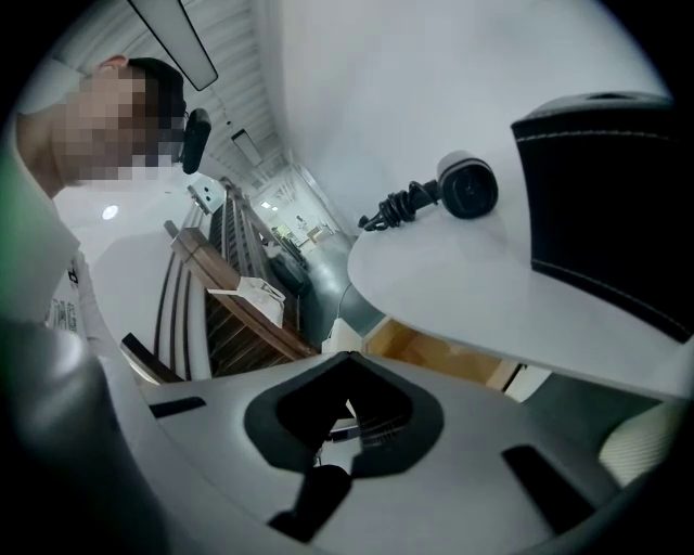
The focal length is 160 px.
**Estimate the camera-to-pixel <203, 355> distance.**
approx. 144 centimetres

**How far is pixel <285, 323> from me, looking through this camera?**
approx. 111 centimetres

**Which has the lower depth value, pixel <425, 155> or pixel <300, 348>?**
pixel <425, 155>

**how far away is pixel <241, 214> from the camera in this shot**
approx. 213 centimetres

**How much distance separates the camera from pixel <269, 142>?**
approx. 248 centimetres

